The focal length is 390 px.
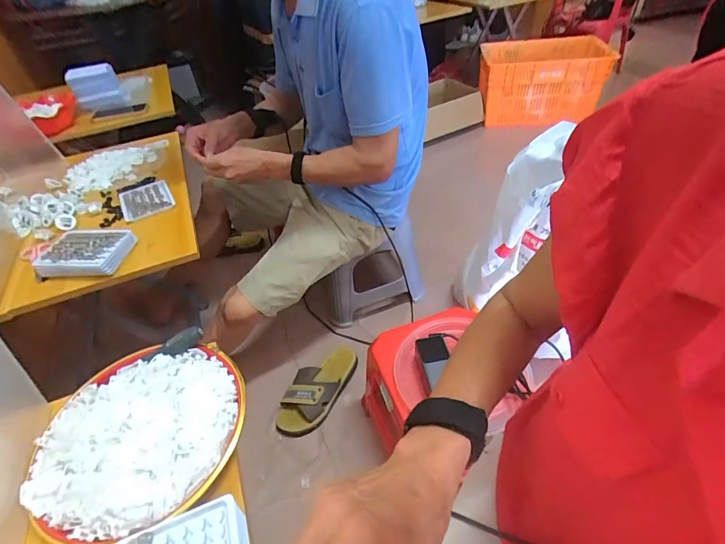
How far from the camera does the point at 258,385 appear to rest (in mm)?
1026

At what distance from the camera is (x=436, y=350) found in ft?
2.420

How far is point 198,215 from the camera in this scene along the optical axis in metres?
1.250

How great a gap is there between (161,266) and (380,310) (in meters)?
0.683

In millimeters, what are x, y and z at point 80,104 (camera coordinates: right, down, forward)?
(-830, -493, 1142)

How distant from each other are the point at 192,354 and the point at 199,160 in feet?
1.626

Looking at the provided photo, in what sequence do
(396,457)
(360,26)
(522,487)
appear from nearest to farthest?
1. (396,457)
2. (522,487)
3. (360,26)

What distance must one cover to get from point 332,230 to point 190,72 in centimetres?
165.7

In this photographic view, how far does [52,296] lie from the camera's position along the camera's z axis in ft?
2.054

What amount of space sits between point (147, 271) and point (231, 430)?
382 millimetres

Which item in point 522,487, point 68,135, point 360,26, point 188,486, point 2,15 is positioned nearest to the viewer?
point 522,487

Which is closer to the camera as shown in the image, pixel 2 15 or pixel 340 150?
pixel 340 150

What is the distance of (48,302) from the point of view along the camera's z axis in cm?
62.7

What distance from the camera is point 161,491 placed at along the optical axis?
1.225 ft

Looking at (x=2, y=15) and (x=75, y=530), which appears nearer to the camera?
(x=75, y=530)

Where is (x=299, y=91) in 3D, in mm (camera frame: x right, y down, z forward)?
(-154, -442, 951)

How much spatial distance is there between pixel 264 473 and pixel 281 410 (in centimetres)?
14.7

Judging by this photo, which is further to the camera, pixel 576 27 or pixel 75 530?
pixel 576 27

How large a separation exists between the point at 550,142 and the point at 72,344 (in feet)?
3.994

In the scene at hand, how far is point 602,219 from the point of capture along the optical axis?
23.1 centimetres

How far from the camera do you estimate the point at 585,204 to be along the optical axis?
22.9cm

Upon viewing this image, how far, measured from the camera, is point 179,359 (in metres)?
0.473

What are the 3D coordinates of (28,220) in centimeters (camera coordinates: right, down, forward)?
(-65.5, -10.1, 76.0)
